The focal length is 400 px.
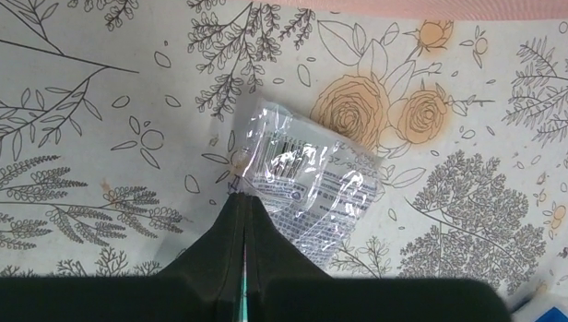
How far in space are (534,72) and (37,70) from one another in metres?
0.231

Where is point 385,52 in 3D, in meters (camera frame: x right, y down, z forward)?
(0.044, -0.047, 0.174)

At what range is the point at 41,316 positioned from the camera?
0.100 ft

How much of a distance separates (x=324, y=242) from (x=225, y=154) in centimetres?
6.0

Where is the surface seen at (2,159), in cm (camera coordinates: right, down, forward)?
(-9.4, -0.1, 12.5)

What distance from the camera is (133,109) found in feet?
0.451

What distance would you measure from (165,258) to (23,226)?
54 millimetres

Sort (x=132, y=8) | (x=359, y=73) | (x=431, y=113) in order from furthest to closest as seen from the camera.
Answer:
(x=431, y=113) → (x=359, y=73) → (x=132, y=8)

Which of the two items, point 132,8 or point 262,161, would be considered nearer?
point 132,8

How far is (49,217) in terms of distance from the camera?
0.449ft

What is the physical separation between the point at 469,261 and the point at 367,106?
12.9 centimetres

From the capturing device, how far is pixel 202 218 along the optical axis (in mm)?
162

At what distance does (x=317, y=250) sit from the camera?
0.591ft

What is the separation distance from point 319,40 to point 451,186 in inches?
4.43

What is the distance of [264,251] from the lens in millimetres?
90

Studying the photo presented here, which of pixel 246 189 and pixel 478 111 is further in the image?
pixel 478 111

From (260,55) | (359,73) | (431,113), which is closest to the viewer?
(260,55)

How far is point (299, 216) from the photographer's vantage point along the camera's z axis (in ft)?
0.550

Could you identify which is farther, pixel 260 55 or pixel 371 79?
pixel 371 79

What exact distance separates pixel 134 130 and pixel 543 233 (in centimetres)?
26.0

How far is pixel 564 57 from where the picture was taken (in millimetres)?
221

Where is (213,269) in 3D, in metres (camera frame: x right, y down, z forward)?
(-0.014, 0.022, 0.079)

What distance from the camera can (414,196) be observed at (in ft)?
0.682
